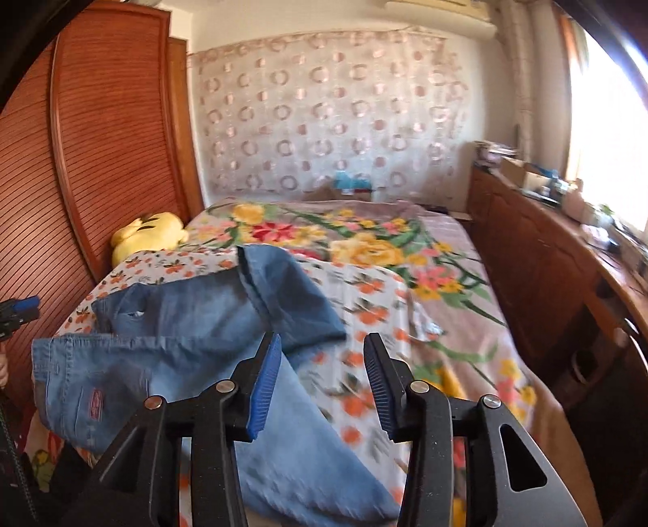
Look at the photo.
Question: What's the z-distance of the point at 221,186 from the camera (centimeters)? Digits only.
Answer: 228

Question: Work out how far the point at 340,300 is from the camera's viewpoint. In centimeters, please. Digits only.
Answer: 40

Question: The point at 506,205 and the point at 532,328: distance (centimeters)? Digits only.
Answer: 78

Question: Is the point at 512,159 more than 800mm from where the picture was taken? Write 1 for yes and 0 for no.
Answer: 1

